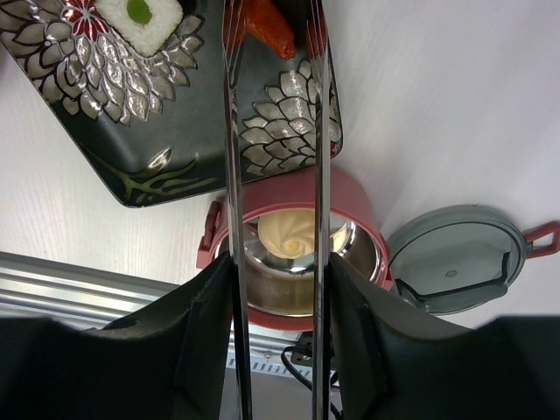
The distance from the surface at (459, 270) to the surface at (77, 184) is 37 cm.
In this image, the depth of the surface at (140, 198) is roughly 28 cm.
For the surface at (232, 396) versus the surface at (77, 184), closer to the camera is the surface at (77, 184).
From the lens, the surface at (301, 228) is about 28 cm away.
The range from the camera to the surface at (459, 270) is 34 cm.
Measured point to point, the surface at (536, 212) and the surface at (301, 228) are 22 cm apart.
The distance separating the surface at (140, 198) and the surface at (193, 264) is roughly 11 cm.
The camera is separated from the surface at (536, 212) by 32 cm.
